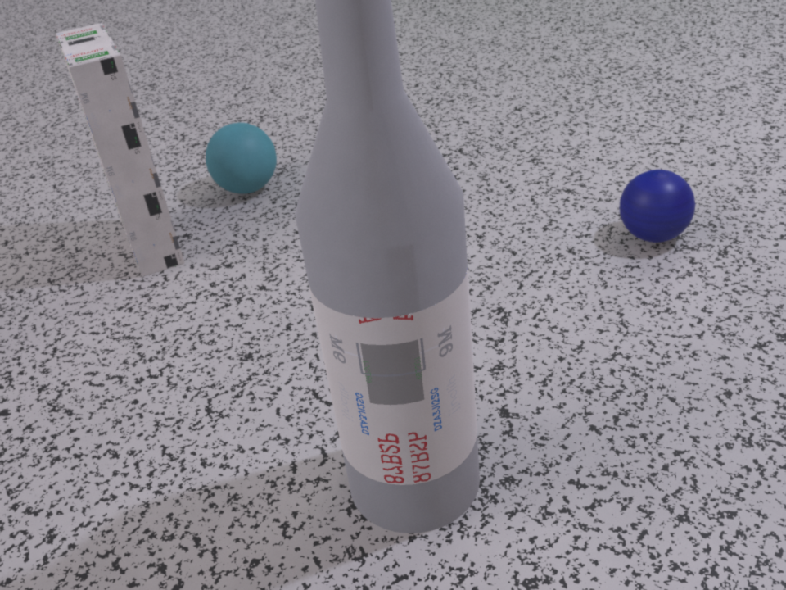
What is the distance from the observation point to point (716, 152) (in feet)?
2.46

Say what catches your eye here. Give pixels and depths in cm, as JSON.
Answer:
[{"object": "ball", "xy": [657, 206], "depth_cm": 60.4}]

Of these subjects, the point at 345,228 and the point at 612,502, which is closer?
the point at 345,228

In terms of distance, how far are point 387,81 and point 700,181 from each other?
1.572 feet

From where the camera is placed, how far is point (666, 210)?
60.4 cm

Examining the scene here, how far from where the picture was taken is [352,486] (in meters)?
0.45

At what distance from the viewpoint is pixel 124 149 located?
2.022 feet

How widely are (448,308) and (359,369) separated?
0.167ft

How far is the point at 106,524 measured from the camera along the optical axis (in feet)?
1.53

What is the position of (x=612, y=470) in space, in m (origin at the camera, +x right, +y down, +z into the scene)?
(0.126, 0.101, 0.462)

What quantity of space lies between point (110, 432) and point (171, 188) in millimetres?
338

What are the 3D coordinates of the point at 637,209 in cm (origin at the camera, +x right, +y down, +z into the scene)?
(18.6, -6.5, 61.3)

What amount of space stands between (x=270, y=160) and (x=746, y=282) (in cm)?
42.3

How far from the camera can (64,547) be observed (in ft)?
1.50

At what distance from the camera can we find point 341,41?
0.30 m

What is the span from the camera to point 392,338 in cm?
36.0

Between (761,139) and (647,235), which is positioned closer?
(647,235)

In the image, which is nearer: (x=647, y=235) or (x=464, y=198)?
(x=647, y=235)
